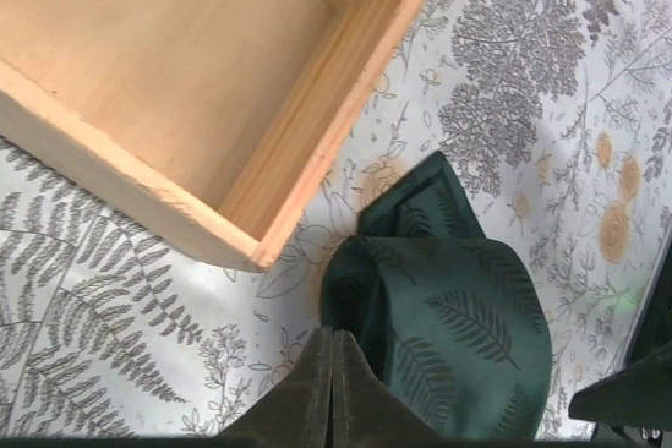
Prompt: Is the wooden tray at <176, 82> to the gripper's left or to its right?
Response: left

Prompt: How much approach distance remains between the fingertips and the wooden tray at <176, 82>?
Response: roughly 7.6 cm

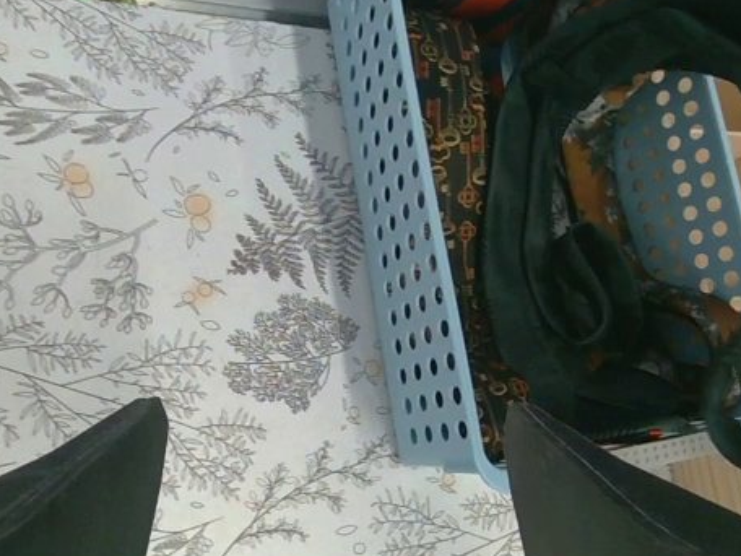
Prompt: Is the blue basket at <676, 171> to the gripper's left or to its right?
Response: right

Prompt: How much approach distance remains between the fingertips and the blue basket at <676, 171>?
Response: roughly 26.0 cm

